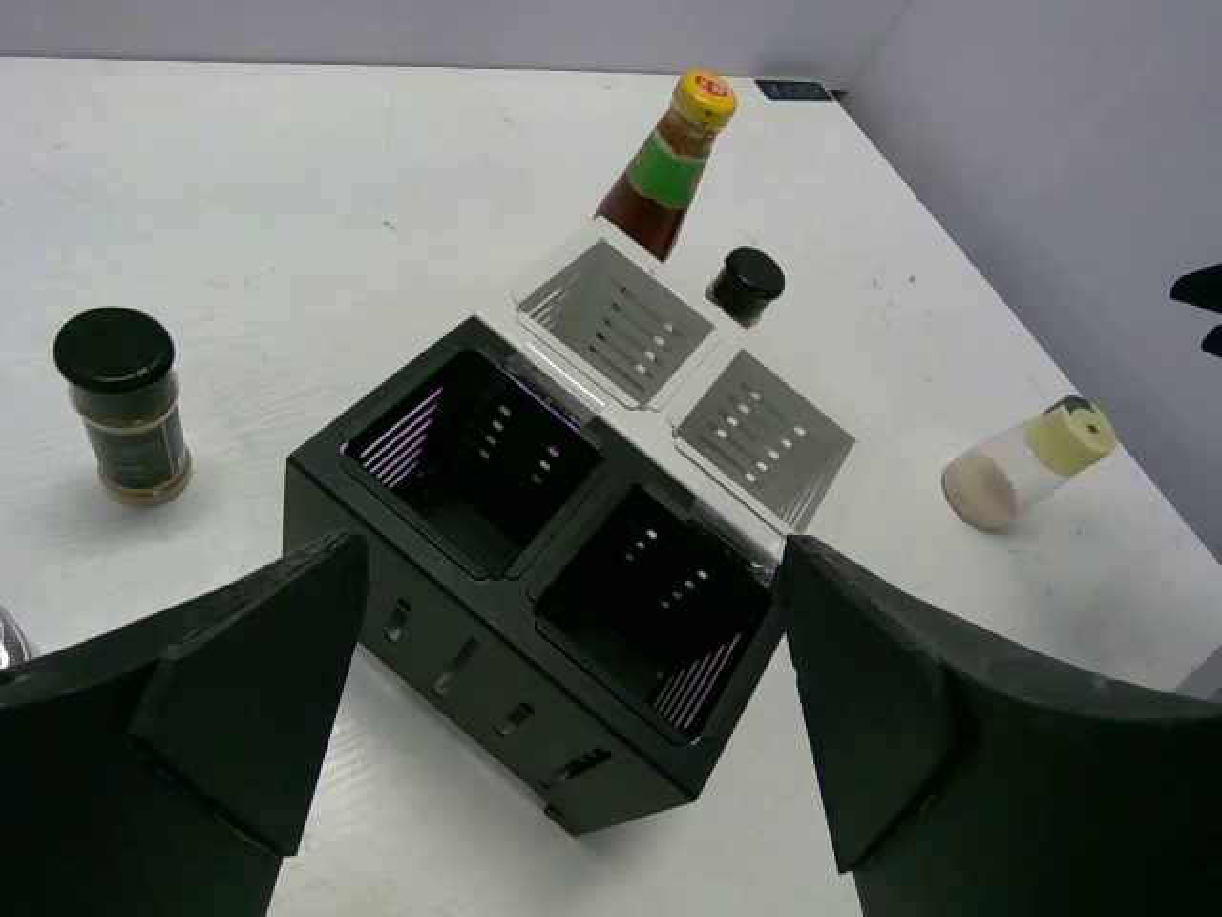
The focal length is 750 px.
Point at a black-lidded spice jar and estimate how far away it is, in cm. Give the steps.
Location: (111, 352)
Edges: (85, 422), (177, 386)
Size in the image = √((177 − 85)² + (422 − 386)²) = 99 px
Real size ≈ 3.8 cm
Depth = focal length × real size ÷ size in the image = 750 × 3.8 ÷ 99 = 28.8 cm
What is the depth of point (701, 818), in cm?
38.7
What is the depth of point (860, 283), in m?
0.68
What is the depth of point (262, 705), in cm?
10.5
